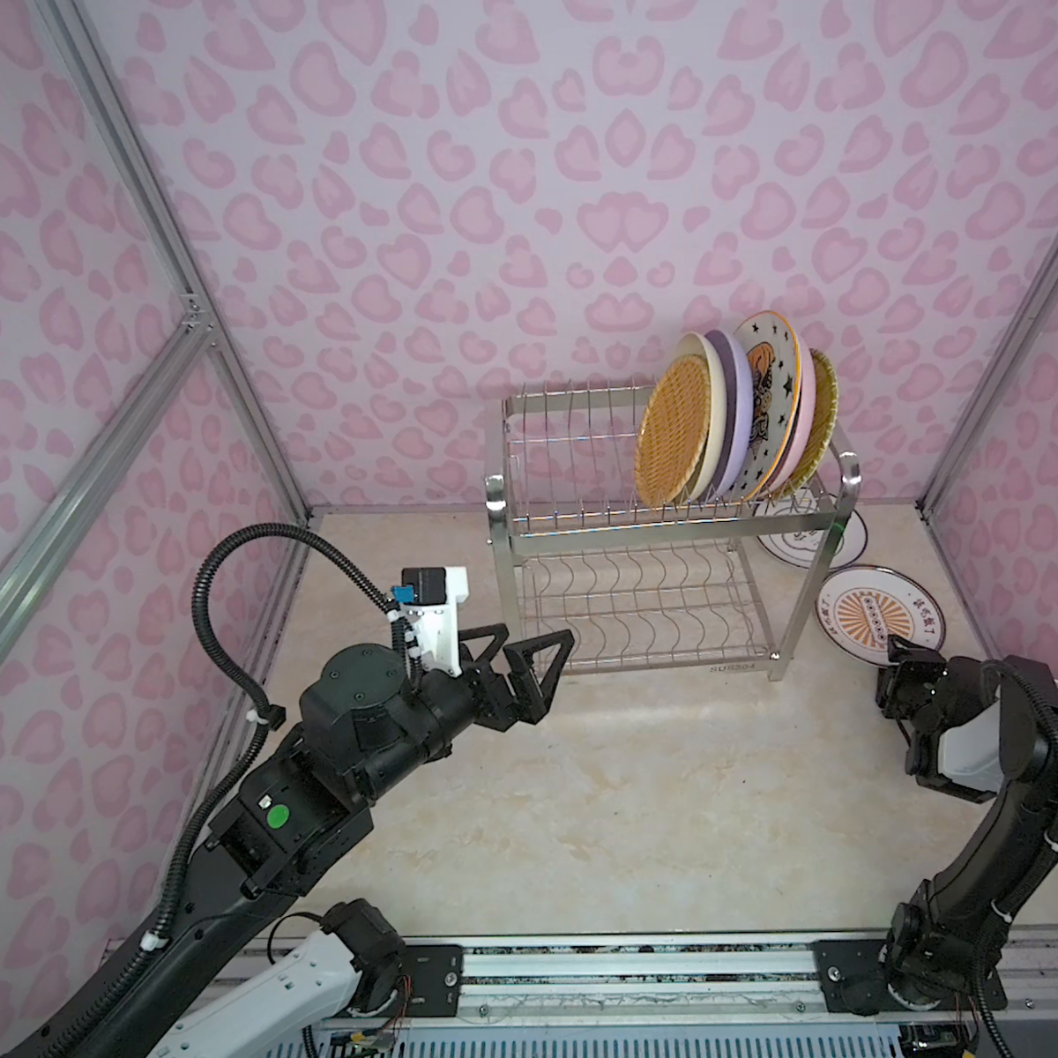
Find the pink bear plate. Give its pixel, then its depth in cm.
(806, 426), 68.0 cm
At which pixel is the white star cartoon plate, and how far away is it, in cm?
(771, 341), 74.2 cm
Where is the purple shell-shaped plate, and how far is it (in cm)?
(740, 391), 67.6 cm
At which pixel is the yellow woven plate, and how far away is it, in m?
(828, 419), 0.700 m
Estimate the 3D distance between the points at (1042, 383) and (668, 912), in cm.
91.7
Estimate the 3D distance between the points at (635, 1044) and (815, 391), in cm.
72.3
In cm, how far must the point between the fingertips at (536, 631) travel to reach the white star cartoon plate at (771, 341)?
42.1
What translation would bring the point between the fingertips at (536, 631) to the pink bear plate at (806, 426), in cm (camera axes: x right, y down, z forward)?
27.4, -20.6, 5.2
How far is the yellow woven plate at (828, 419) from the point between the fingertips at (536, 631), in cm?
38.1
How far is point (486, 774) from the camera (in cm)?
90.8
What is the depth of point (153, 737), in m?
0.87
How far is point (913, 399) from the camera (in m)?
1.09
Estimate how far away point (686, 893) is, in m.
0.81
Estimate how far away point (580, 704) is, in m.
0.97
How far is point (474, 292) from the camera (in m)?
0.95
